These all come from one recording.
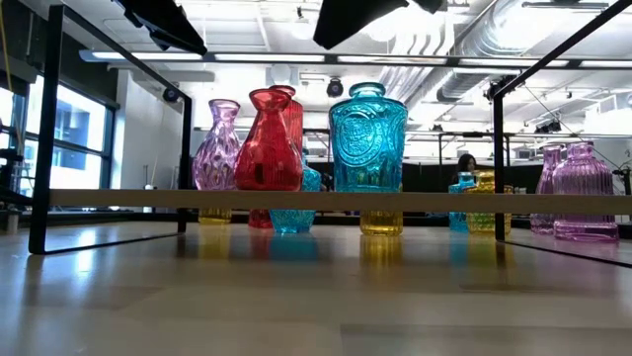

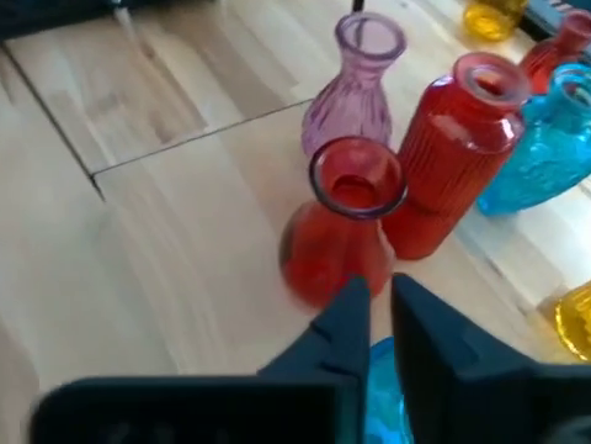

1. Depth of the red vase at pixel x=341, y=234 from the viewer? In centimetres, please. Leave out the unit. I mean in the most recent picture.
18.6
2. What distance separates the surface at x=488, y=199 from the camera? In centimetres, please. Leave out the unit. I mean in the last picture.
31.8
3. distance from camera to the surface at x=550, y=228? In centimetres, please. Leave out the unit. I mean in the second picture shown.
33.4
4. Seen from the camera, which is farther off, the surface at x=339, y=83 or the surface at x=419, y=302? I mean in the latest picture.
surface at x=339, y=83
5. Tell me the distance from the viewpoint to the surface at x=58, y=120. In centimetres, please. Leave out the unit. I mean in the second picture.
36.2
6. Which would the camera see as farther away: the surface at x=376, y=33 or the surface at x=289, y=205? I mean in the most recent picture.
surface at x=289, y=205
